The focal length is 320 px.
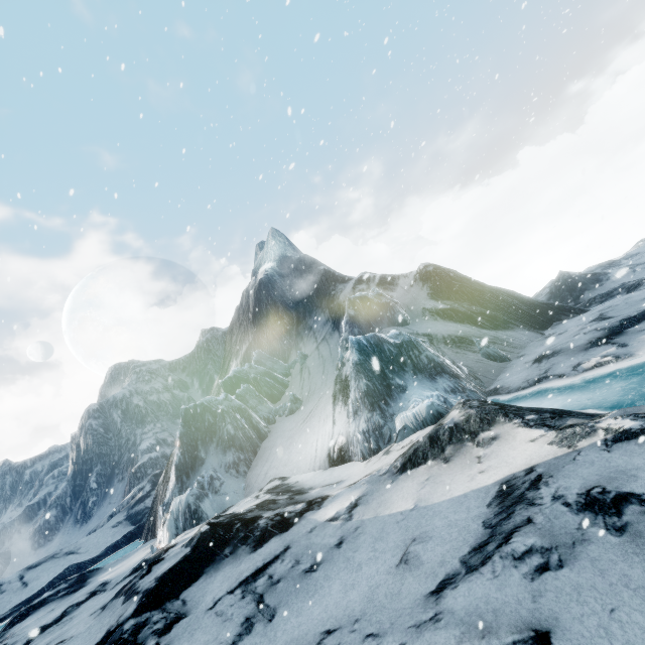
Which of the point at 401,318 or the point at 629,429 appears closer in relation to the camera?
the point at 629,429

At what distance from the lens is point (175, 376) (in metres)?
75.1

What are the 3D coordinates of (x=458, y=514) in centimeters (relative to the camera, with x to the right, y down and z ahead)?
(260, 369, 619)

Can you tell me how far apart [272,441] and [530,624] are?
20.4 m

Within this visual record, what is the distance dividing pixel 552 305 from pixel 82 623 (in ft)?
108

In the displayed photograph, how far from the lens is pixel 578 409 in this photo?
9.66 m

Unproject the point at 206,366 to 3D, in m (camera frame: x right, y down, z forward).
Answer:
(-26.44, 9.96, 73.25)

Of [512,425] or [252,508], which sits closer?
[512,425]

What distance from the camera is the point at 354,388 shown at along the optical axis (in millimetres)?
18047

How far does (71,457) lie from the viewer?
58.5 meters

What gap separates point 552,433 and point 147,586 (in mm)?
11003

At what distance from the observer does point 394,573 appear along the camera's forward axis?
5.57 m

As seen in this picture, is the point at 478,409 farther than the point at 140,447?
No

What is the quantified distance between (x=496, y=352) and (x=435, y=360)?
5.41 m

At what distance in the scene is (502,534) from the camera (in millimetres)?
4738

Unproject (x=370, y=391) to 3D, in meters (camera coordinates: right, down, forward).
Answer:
(2.53, 3.65, 17.03)

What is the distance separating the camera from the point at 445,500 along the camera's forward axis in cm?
695

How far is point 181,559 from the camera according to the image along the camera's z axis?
9484 mm

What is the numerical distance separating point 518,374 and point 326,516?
11869 mm

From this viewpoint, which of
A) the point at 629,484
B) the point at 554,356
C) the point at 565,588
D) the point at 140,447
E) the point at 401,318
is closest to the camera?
the point at 565,588

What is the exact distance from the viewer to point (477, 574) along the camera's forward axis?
432 centimetres

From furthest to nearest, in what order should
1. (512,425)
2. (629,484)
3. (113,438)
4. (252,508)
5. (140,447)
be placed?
(113,438) > (140,447) > (252,508) > (512,425) > (629,484)

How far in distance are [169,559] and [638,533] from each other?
11.8m
